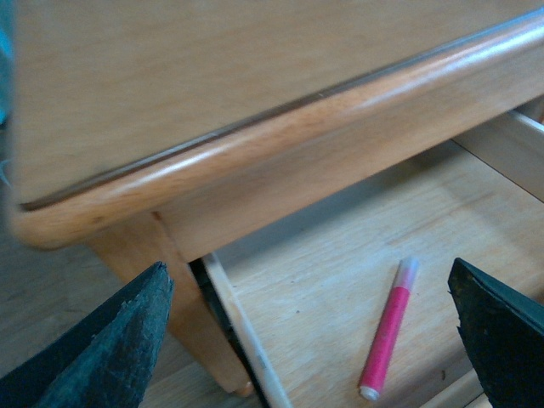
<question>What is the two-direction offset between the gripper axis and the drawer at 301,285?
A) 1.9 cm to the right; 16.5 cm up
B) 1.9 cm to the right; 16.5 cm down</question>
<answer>B)</answer>
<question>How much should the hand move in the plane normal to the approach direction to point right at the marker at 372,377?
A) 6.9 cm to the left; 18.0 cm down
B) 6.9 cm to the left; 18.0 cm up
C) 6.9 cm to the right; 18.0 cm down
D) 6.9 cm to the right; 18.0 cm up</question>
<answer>C)</answer>
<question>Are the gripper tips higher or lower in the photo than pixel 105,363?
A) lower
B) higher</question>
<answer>B)</answer>
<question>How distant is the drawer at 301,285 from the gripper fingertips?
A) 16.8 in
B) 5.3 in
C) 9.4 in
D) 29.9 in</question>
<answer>C)</answer>
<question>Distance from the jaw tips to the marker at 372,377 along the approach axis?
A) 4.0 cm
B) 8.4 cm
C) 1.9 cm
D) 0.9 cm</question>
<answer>B)</answer>
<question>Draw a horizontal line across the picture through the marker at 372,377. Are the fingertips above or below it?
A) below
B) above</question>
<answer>B)</answer>
